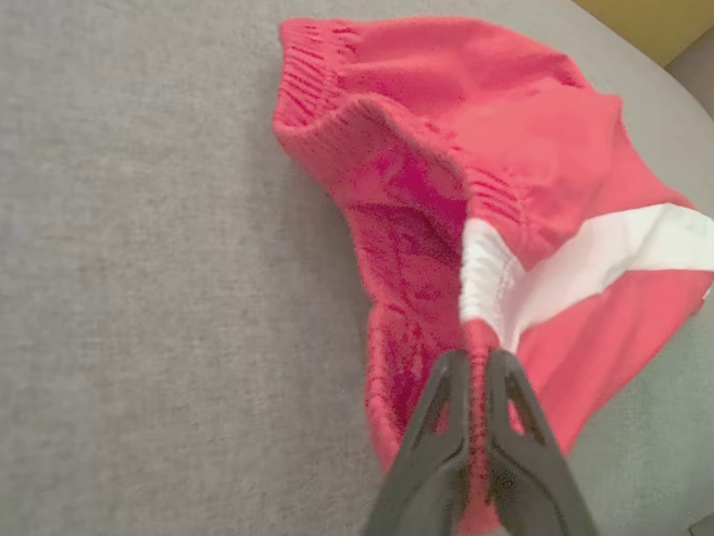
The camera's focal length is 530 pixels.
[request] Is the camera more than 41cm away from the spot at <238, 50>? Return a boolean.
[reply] False
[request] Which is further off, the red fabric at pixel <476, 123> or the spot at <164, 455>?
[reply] The red fabric at pixel <476, 123>.
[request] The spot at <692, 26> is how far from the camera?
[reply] 68.7cm.
